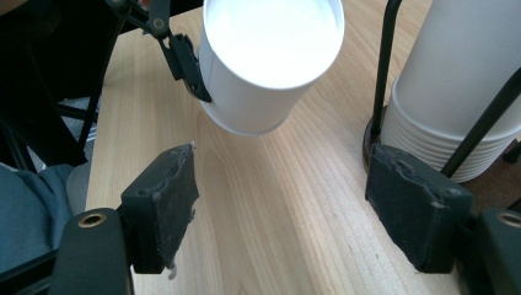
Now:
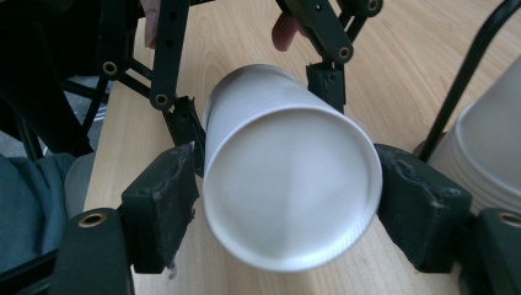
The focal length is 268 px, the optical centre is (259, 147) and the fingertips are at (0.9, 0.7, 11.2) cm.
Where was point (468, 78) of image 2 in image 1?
[391, 39]
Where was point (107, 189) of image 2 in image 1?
[105, 190]
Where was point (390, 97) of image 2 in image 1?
[350, 78]
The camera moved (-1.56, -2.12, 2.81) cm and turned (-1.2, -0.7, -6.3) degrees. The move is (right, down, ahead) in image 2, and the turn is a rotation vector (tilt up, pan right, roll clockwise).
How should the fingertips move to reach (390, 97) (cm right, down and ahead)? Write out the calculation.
Same point in image 1: (350, 78)
Lens distortion: small
With the camera's turn undone = (350, 78) rotated by (1.2, 0.7, 6.3) degrees = (362, 82)
Shift in x = 362 - 390 = -28 px
Pixels from centre = 362 - 259 = 103 px
Depth = (focal length * move right - pixels from centre * move ahead) / shift = (268 * (-1.56) - 103 * 2.81) / (-28) = (-418.08 - 289.43) / (-28) = -707.51 / (-28) = 25.3 cm
Right of the camera = (x - centre x) * depth / focal length = (390 - 259) * 25.3 / 268 = 12.4 cm
Down from the camera = (y - centre y) * depth / focal length = (97 - 147) * 25.3 / 268 = -4.7 cm
From the fingertips = (right, down, depth) - fingertips = (12.4, -4.7, 25.3) - (0.9, 0.7, 11.2) = (11.5, -5.4, 14.1) cm
Would the fingertips close on that exact spot? no
